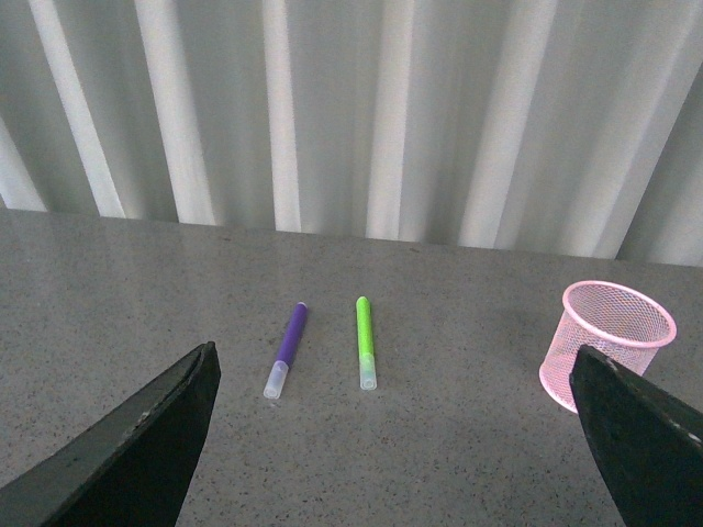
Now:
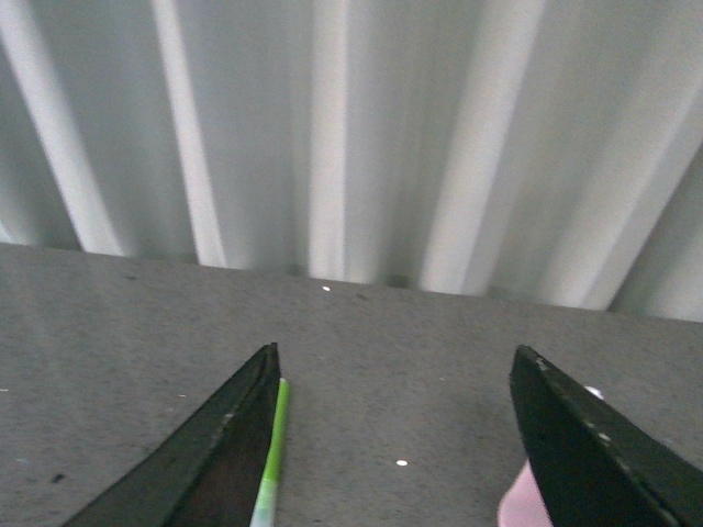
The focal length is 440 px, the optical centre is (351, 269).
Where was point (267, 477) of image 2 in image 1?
[365, 351]
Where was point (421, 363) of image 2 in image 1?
[469, 292]
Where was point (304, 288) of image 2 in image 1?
[367, 245]
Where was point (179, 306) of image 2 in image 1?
[271, 257]
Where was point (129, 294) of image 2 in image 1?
[228, 250]
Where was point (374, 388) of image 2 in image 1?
[435, 306]
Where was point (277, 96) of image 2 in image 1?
[348, 89]
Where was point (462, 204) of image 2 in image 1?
[495, 169]
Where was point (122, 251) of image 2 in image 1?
[215, 221]
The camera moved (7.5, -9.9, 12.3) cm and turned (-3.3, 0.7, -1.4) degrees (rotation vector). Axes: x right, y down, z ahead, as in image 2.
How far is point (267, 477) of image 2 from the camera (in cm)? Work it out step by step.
Same point in image 1: (365, 351)
Lens distortion: small
Without the rotation = (365, 351) rotated by (3.3, -0.7, 1.4) degrees = (358, 325)
Parallax in y = 325 - 477 = -152 px
Pixels from centre = 325 - 269 = 56 px
Depth = (focal length * move down - pixels from centre * move ahead) / parallax = (440 * (-9.9) - 56 * 12.3) / (-152) = (-4356 - 688.8) / (-152) = -5044.8 / (-152) = 33.2 cm
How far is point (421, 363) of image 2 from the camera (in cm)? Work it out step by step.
Same point in image 1: (469, 292)
Lens distortion: small
Without the rotation = (469, 292) rotated by (3.3, -0.7, 1.4) degrees = (463, 269)
Parallax in y = 269 - 363 = -94 px
Pixels from centre = 269 - 269 = 0 px
Depth = (focal length * move down - pixels from centre * move ahead) / parallax = (440 * (-9.9) - 0 * 12.3) / (-94) = (-4356 - 0) / (-94) = -4356 / (-94) = 46.3 cm
